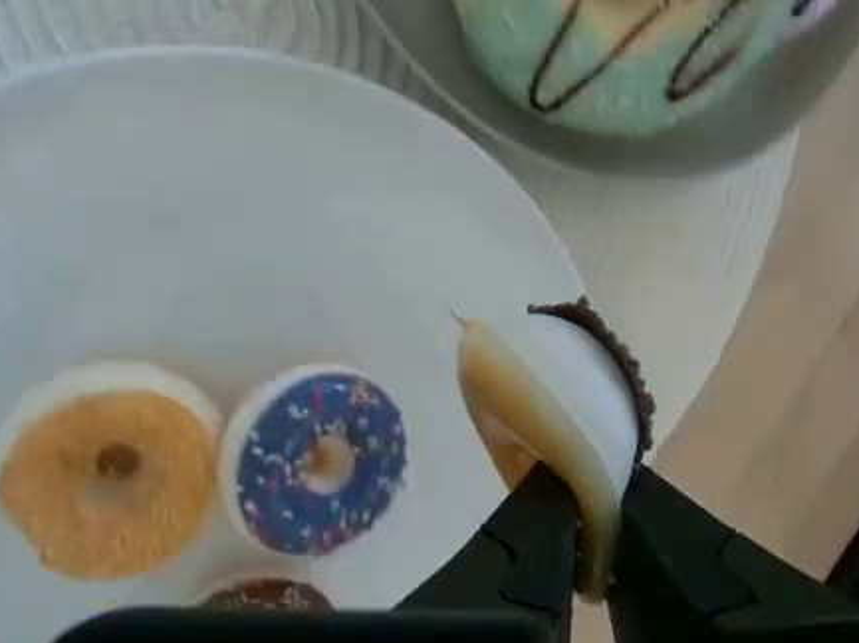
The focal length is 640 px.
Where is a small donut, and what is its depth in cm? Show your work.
Position in the image: (314, 437)
Endpoints: (313, 366), (313, 554)
Size in the image = 554 - 366 = 188 px
Actual size ~ 4.6 cm
Distance from the camera = focal length * actual size / size in the image = 640 * 4.6 / 188 = 15.7 cm
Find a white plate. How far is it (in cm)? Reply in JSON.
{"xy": [201, 209], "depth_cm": 15.3}
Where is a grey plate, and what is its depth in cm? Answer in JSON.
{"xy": [772, 96], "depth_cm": 19.9}
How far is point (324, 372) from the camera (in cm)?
15.7
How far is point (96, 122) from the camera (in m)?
0.136
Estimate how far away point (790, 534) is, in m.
0.297
